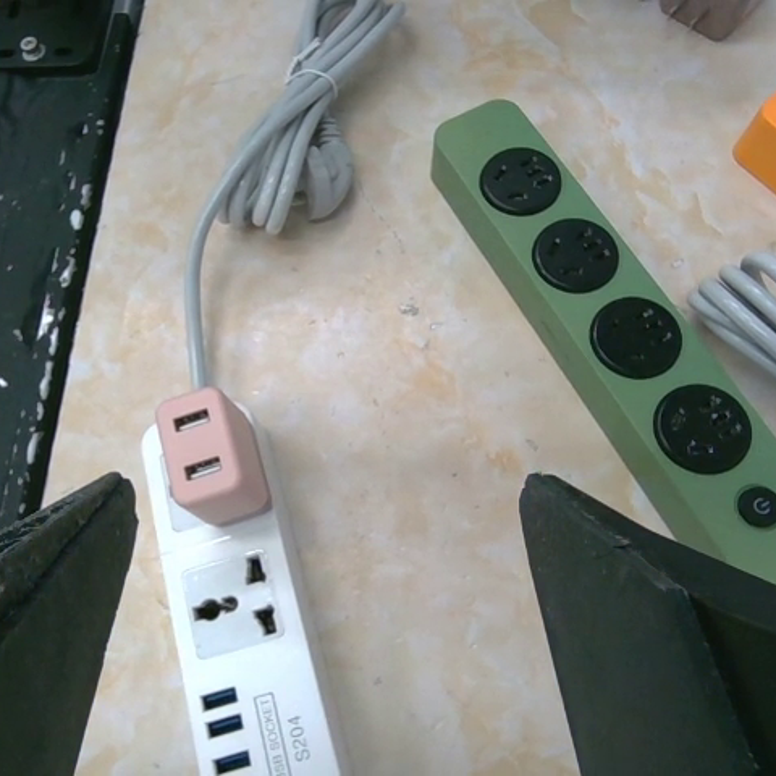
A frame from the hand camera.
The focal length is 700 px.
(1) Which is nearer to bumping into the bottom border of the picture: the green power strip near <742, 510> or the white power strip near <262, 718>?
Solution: The white power strip
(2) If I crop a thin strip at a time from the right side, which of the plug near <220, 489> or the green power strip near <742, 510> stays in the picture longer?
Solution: The plug
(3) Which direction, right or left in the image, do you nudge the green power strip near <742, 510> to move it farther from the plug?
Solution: Right
